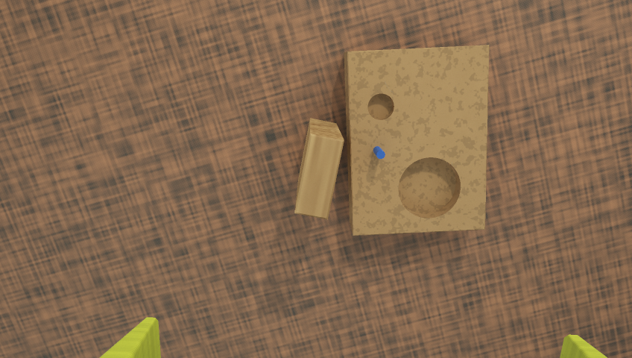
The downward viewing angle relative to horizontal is 78°.
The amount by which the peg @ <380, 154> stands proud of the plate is 0.016 m.
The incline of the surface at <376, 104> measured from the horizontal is 0°.
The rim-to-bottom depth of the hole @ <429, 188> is 0.010 m.
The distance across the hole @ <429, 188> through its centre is 0.036 m.
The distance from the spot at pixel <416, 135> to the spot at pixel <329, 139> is 0.071 m.
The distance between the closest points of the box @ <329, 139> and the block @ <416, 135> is 0.006 m.
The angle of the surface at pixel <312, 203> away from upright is 90°.
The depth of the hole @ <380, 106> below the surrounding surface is 0.007 m.
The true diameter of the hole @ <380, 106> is 0.015 m.
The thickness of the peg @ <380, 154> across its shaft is 0.005 m.
